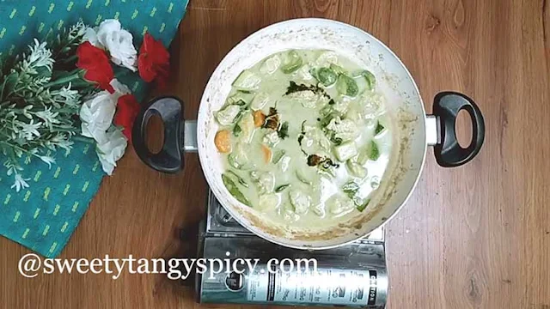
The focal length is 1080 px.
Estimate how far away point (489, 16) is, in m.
1.560
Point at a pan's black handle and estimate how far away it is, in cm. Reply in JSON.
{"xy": [170, 134], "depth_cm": 132.6}
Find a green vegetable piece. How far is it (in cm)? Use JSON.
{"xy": [235, 190], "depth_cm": 138.9}
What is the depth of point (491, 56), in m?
1.549
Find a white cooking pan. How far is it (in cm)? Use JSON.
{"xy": [396, 103], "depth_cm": 141.7}
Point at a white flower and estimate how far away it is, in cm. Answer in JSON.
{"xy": [100, 112], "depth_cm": 144.0}
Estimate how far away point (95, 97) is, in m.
1.438
